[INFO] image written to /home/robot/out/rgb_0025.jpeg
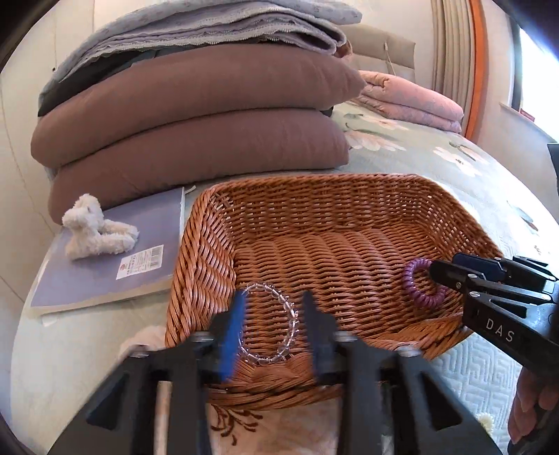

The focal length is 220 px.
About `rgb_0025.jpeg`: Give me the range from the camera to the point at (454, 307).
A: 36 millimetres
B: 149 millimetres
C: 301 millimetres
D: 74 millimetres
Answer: B
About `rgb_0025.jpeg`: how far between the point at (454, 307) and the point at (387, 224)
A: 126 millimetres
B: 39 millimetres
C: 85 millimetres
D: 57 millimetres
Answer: A
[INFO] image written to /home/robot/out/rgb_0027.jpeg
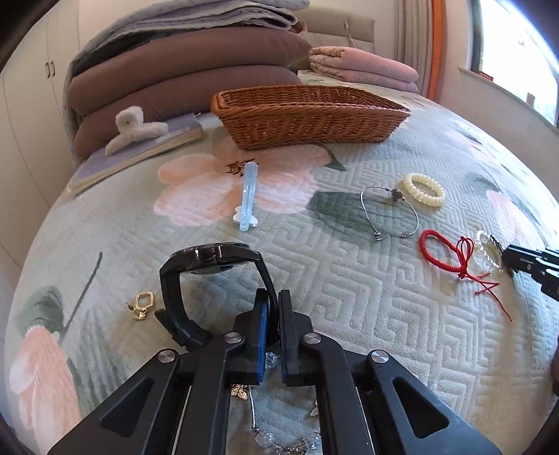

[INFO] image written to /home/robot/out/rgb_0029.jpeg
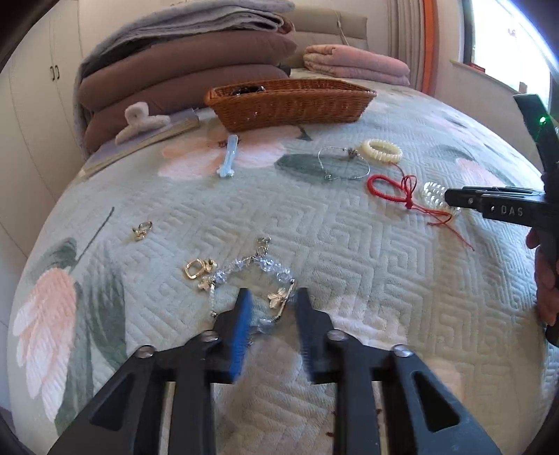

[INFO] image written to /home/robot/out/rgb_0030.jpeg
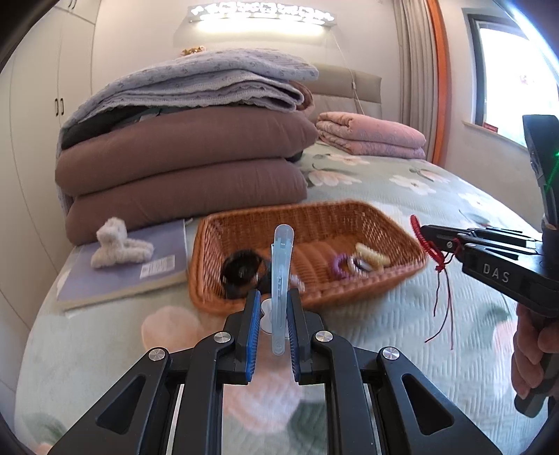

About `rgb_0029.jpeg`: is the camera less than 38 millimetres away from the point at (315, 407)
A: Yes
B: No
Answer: B
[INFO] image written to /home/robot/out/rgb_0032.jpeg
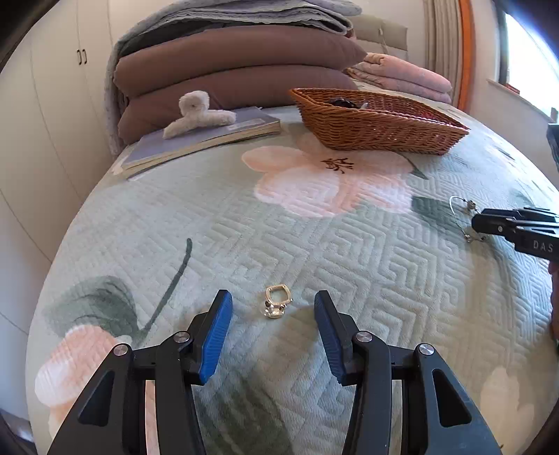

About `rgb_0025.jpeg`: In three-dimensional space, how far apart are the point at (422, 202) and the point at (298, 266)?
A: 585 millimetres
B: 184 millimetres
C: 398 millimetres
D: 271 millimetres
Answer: B
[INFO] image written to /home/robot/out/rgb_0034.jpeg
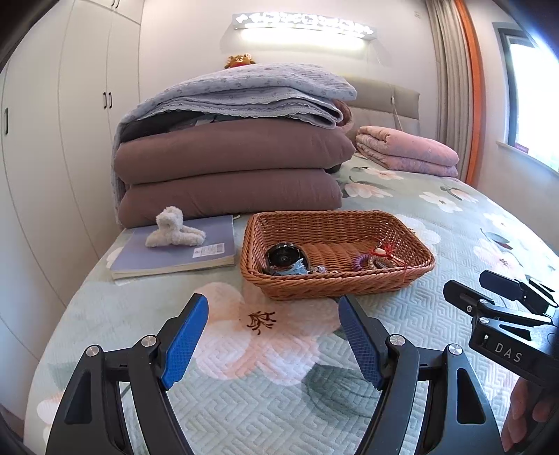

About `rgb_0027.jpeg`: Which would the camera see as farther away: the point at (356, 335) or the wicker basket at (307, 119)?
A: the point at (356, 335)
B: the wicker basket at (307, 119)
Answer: B
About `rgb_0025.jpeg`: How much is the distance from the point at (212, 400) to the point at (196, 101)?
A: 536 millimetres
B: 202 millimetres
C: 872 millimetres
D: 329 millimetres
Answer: D
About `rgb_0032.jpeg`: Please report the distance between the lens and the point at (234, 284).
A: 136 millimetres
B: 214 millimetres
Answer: A
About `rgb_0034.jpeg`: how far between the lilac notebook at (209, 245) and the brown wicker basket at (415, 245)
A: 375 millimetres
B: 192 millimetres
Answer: A
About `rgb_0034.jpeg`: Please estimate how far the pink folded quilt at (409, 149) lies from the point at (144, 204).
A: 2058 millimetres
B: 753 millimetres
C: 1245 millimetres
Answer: C
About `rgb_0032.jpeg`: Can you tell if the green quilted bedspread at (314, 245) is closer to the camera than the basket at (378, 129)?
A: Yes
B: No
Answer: A
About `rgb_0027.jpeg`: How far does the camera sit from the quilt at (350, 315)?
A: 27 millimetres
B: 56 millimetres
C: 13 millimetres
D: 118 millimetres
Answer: D
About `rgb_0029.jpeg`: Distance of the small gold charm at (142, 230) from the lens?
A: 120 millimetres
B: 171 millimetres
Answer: B
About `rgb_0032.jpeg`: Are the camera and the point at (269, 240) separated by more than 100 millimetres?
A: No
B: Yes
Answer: B
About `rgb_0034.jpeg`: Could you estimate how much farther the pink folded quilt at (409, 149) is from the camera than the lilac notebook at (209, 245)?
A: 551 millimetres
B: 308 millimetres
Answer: A
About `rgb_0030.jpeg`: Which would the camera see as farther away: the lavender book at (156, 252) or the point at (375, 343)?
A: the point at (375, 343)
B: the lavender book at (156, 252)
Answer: B
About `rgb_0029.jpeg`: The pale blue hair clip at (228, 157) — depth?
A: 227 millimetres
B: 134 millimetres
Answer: A
